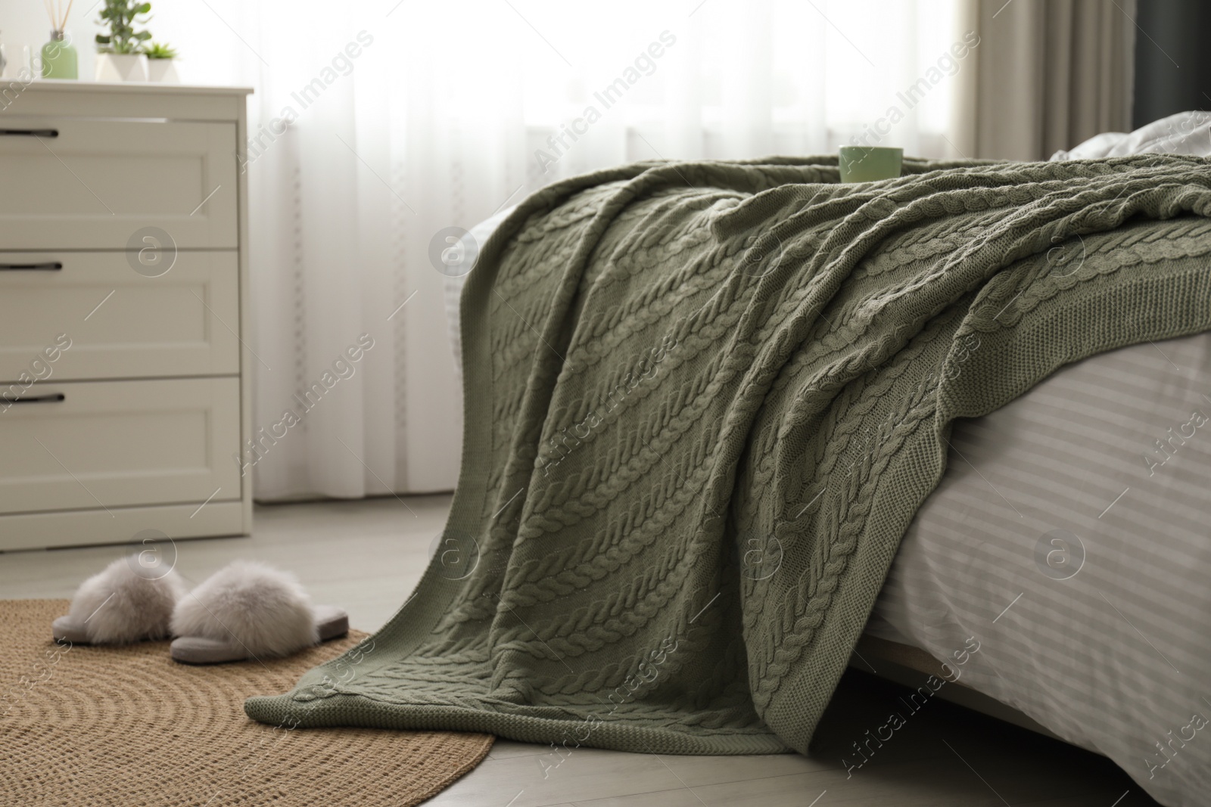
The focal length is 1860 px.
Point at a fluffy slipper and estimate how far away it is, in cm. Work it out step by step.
Pixel: (250, 617)
Opposite edges: (172, 622), (344, 611)
Span in the image = √((344 - 172)² + (622 - 611)²) = 172 px
Physical span ≈ 24.0 cm
Depth = focal length × physical span / span in the image = 1860 × 24.0 / 172 = 259.5 cm
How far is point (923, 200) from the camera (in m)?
2.206
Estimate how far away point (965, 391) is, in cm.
202.7
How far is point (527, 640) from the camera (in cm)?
239.5
